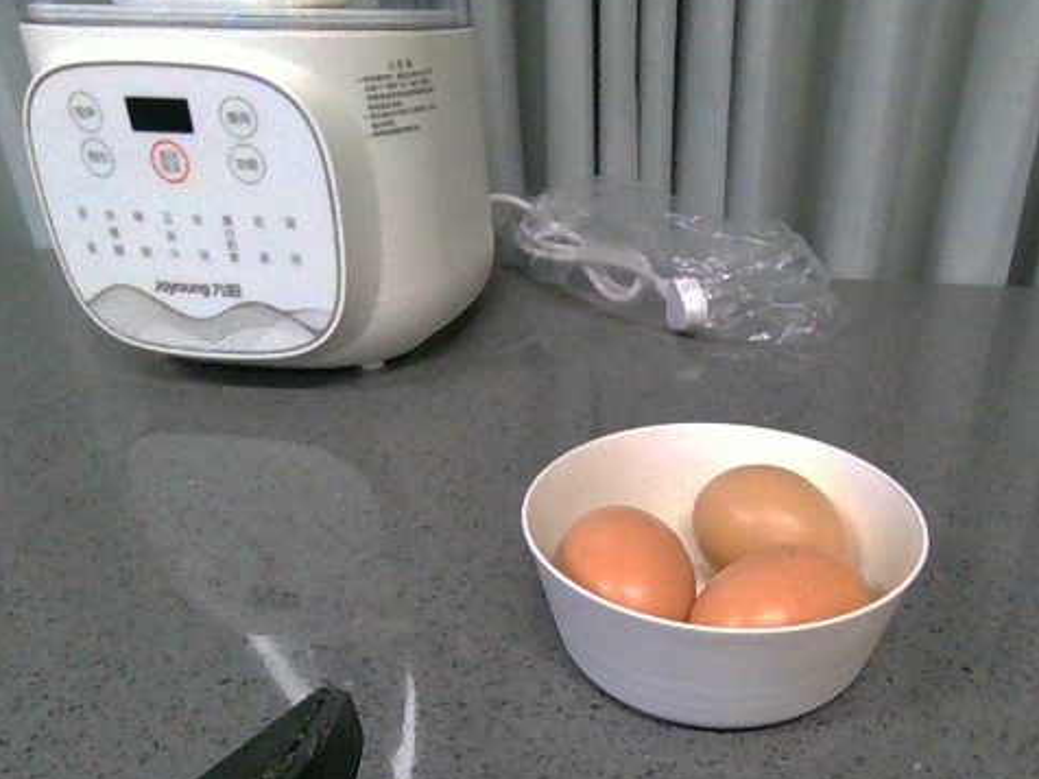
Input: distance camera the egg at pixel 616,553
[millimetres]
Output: 250mm
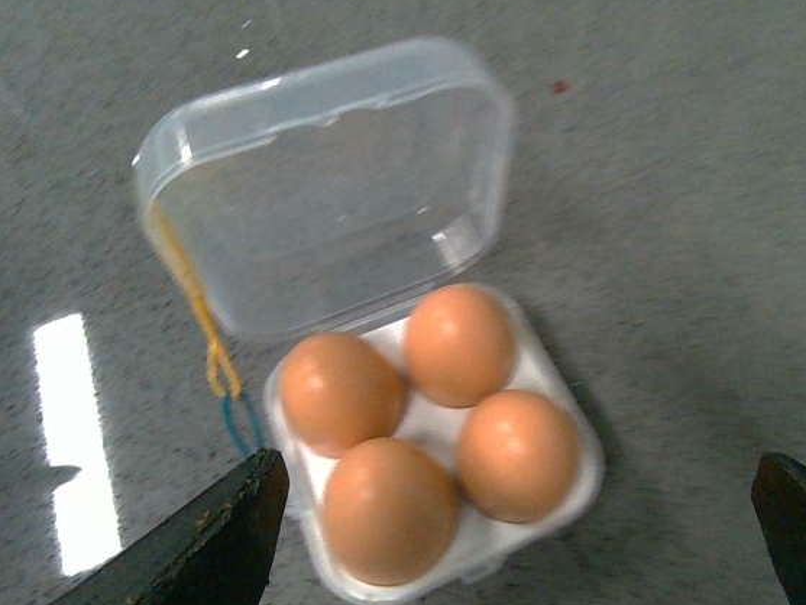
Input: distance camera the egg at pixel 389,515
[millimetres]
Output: 159mm
